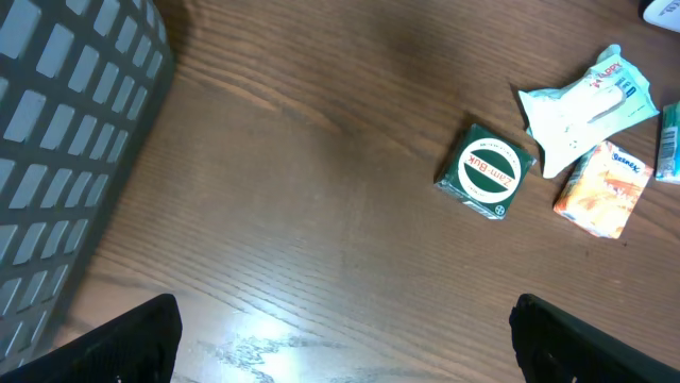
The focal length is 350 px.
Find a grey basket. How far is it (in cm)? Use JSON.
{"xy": [88, 65], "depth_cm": 19.6}
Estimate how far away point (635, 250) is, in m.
0.32
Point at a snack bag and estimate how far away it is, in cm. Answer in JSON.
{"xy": [608, 181], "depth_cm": 29.8}
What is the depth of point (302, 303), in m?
0.31
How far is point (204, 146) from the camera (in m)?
0.31
